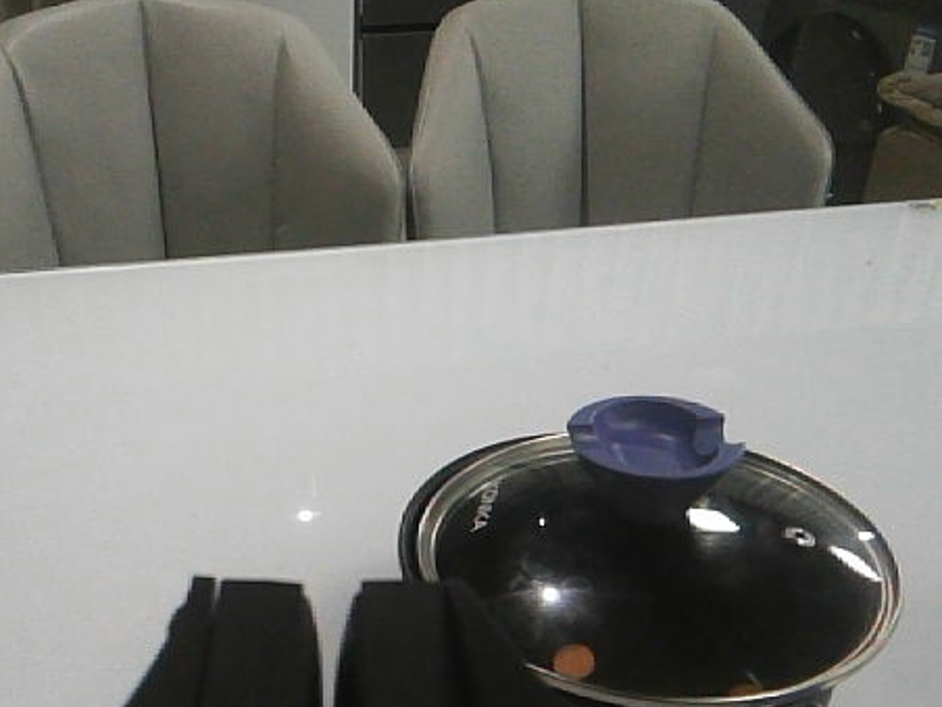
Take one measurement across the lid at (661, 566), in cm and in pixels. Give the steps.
Actual size ≈ 16.7 cm
Edge pixels: (487, 447), (830, 681)
Size in the image = √((830 − 487)² + (681 − 447)²) = 415 px
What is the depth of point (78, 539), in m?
0.545
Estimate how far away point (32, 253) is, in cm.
102.7
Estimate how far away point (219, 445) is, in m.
0.622
